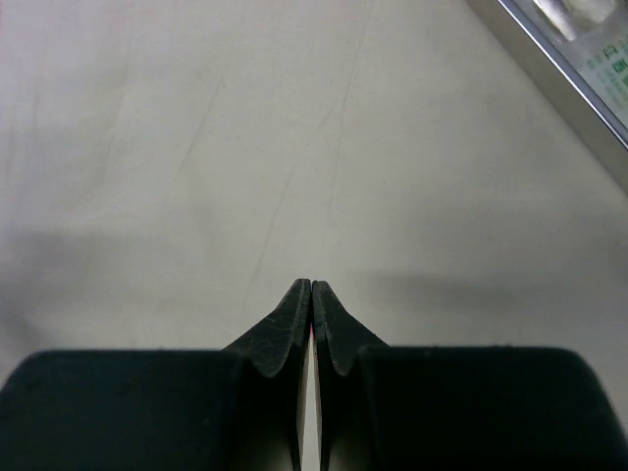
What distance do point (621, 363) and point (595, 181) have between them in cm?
9.0

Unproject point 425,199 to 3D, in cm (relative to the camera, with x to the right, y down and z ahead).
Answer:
(6.3, -1.9, 21.4)

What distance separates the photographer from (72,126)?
0.291 meters

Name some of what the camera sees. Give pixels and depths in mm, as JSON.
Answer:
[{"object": "green-printed packet", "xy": [610, 69], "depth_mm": 164}]

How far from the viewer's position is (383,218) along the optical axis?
221 millimetres

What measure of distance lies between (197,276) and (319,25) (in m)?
0.176

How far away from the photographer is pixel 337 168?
0.229m

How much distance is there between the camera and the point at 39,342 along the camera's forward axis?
30.6cm

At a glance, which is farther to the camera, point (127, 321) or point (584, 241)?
point (127, 321)

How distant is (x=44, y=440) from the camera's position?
0.029 metres

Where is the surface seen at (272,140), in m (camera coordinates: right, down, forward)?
(-0.025, -0.058, 0.241)

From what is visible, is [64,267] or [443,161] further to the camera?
[64,267]

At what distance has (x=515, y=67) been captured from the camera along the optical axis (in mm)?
199

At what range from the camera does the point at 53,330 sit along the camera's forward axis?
0.989 ft

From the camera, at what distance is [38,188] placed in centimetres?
30.3

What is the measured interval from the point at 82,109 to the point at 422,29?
9.69 inches

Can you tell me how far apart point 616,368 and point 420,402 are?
0.708 feet

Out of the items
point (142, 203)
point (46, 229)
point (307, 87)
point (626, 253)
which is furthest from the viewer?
point (46, 229)
